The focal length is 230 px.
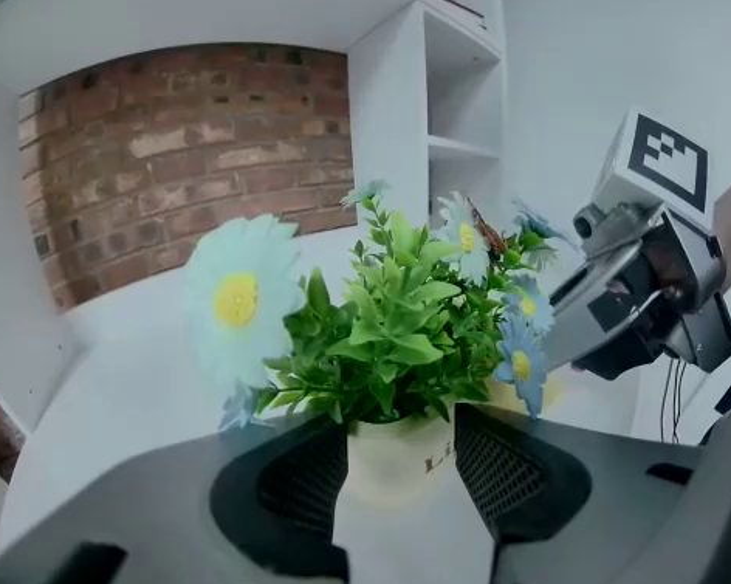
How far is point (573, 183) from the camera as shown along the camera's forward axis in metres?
0.36

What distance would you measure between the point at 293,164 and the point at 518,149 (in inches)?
21.49

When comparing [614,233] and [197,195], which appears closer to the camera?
[614,233]

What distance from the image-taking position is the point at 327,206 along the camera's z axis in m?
0.61

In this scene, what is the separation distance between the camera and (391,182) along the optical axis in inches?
17.01

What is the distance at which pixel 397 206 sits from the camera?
1.440ft

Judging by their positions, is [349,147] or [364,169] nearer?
[364,169]

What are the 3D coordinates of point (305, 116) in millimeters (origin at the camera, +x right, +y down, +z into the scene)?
(-159, -428, 498)

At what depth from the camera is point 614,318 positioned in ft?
0.27

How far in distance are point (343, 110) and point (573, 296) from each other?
2.217 feet

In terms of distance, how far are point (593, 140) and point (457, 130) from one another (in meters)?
0.35

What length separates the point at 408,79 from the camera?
310 millimetres

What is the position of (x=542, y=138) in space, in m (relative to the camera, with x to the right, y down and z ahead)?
(0.386, -0.353, 0.377)

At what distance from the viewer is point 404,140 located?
0.37 metres

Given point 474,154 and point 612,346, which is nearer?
point 612,346

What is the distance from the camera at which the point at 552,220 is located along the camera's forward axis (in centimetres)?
42.4

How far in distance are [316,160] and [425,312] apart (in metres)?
0.60

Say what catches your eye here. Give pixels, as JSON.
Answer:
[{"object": "small cream flower pot", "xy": [395, 457]}]
